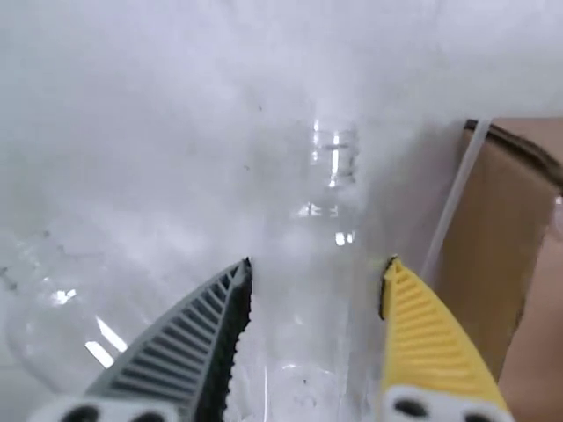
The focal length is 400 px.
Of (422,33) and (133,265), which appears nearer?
(422,33)

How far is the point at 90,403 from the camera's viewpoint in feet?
0.240

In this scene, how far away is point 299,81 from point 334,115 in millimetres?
15

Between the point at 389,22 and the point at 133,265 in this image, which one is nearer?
the point at 389,22

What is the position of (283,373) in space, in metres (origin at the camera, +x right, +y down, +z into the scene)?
(0.001, 0.066, 0.165)

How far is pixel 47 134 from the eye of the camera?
12.2cm

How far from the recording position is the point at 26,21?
10.9cm

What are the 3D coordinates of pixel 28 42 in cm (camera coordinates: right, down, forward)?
(-7.1, -4.8, 11.1)

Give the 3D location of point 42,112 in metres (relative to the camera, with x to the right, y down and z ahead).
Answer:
(-0.071, -0.030, 0.119)

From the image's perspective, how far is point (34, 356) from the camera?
16.1cm

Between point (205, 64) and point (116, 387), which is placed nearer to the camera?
point (116, 387)

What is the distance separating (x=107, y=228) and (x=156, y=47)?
6.2 cm

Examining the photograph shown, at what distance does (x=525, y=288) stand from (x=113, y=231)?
0.403 ft

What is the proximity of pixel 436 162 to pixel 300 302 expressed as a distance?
70 millimetres

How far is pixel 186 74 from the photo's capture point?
0.115m

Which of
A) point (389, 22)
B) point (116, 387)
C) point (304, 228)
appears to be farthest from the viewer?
point (304, 228)

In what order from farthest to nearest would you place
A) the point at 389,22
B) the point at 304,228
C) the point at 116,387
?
1. the point at 304,228
2. the point at 389,22
3. the point at 116,387

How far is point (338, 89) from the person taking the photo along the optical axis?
117 mm

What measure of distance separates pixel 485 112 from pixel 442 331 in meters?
0.067

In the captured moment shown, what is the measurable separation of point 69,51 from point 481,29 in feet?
0.377

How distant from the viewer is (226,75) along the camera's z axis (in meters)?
0.115

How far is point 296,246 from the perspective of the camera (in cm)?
14.0

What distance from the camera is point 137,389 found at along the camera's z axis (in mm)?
81
